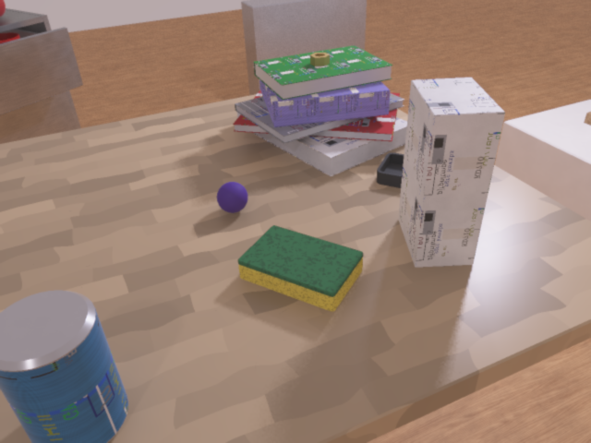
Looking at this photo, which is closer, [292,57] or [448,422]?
[292,57]

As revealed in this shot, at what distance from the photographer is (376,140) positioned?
2.445 feet

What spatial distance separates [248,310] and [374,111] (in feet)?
1.269

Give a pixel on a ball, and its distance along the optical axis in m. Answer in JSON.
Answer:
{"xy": [232, 197], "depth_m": 0.620}

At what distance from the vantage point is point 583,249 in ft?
1.830

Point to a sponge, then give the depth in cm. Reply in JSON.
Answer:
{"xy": [302, 267], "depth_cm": 51.1}

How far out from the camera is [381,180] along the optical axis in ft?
2.252

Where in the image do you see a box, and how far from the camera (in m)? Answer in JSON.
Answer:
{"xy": [447, 169], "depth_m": 0.475}

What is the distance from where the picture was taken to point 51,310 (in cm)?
35.2

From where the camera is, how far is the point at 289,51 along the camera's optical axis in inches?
96.85

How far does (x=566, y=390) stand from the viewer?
3.855ft

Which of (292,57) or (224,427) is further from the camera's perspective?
(292,57)

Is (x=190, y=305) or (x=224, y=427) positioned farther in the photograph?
(x=190, y=305)

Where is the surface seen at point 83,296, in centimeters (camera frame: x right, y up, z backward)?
(-15.4, -5.5, -36.5)

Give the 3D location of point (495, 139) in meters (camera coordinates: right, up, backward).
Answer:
(0.183, 0.075, -0.459)

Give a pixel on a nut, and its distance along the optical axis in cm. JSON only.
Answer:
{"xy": [319, 59], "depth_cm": 75.5}

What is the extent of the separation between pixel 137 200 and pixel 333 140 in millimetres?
293

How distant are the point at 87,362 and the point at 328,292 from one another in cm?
22.3

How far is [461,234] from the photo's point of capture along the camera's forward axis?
0.520 metres

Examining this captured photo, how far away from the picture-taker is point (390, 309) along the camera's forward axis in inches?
19.40

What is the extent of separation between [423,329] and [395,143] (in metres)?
0.382
